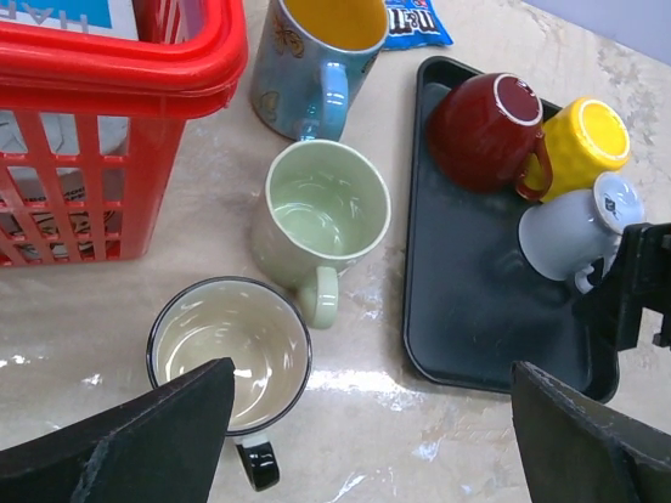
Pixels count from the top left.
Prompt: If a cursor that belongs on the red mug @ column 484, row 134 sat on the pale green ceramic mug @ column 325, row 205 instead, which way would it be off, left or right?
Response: Left

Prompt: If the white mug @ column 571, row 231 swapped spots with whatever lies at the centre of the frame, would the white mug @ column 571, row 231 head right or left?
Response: Left

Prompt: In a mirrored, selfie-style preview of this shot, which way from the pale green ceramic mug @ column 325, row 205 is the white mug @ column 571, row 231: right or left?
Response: Left

